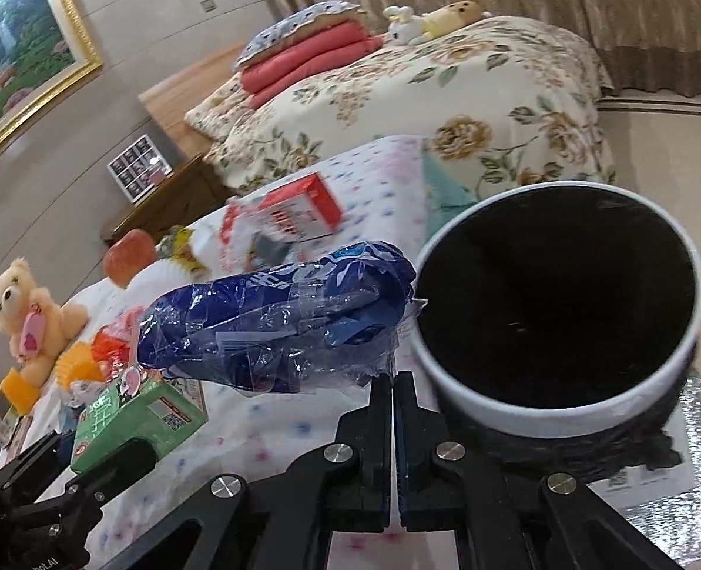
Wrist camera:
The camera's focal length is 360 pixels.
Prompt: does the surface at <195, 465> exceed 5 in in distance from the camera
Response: Yes.

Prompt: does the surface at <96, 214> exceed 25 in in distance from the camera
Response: Yes.

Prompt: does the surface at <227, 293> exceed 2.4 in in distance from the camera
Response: Yes.

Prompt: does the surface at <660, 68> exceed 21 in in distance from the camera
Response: Yes.

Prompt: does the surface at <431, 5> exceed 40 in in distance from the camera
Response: Yes.

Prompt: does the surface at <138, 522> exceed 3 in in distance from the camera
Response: Yes.

